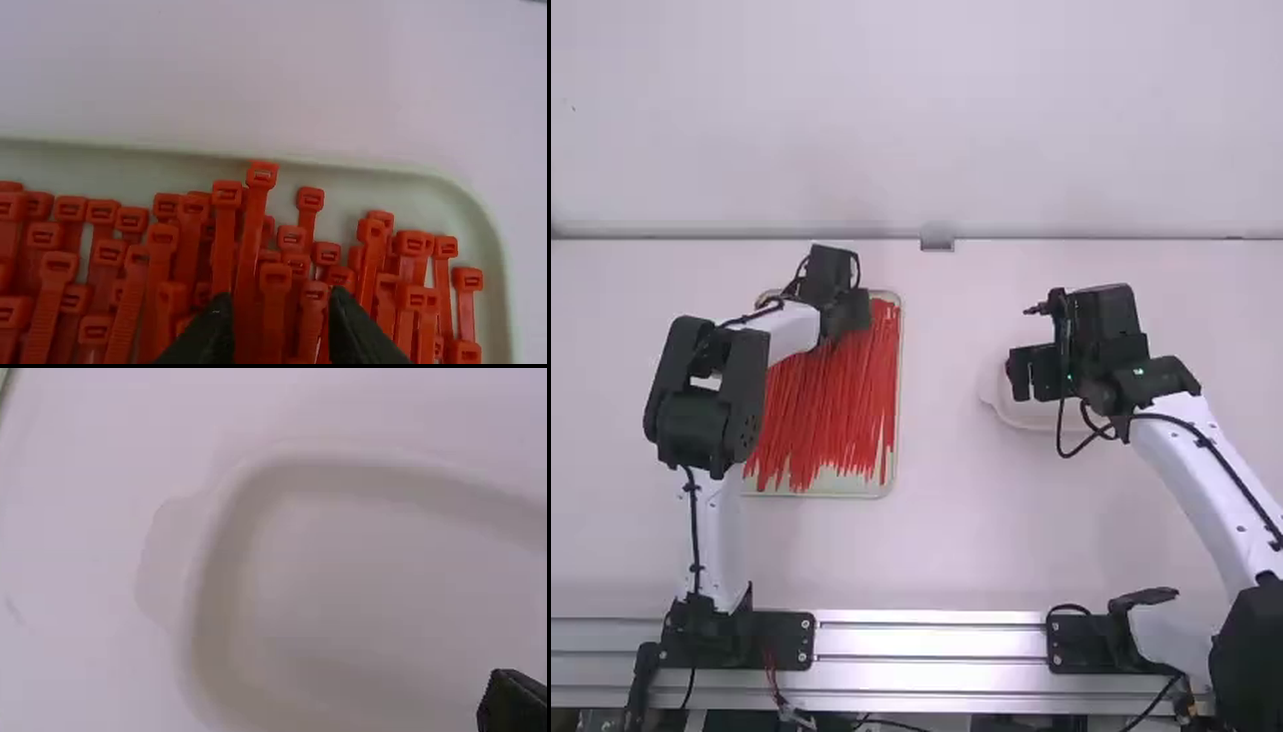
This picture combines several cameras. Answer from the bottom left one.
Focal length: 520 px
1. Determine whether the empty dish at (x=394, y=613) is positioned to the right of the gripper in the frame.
Yes.
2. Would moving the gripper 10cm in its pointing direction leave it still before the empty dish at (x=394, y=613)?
Yes.
